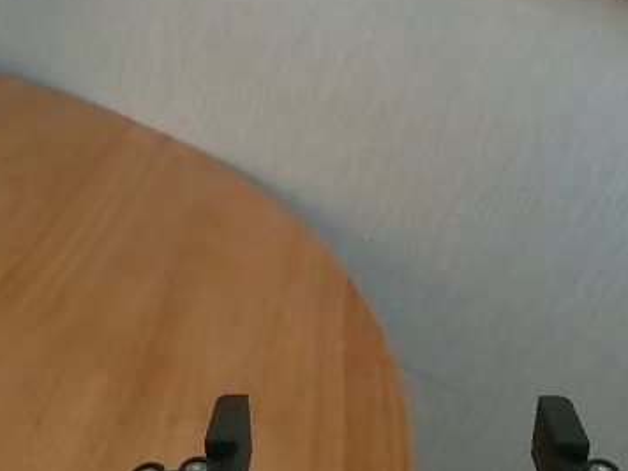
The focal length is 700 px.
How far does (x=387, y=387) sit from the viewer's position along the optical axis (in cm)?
40.3

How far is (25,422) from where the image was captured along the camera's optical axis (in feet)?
1.01

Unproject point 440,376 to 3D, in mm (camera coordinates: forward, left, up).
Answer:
(613, -112, -125)

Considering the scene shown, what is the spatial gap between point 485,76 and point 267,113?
0.578 ft

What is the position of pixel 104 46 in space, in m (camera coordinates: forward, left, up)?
(0.586, 0.174, 0.157)

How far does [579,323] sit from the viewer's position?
0.55 m

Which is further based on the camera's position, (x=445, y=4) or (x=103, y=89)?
(x=103, y=89)

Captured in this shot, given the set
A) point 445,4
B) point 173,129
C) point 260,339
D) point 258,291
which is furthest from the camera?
point 173,129

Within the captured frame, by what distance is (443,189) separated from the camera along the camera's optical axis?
545 millimetres

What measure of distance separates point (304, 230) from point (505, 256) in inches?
6.42

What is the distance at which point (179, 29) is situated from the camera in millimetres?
561

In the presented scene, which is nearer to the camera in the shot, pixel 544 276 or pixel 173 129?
pixel 544 276

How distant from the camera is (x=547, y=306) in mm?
557

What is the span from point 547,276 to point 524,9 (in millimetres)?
206

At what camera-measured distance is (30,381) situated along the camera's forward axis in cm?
32.8

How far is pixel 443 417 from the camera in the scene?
2.062ft

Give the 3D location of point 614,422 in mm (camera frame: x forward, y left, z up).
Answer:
(580, -256, -159)

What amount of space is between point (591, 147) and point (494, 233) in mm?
99

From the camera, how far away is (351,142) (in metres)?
0.55

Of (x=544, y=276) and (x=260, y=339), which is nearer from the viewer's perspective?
(x=260, y=339)

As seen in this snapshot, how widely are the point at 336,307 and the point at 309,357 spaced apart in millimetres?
58

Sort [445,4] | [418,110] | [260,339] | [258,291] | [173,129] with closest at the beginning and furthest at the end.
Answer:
[260,339]
[258,291]
[445,4]
[418,110]
[173,129]

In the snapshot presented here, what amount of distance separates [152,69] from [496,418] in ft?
1.39
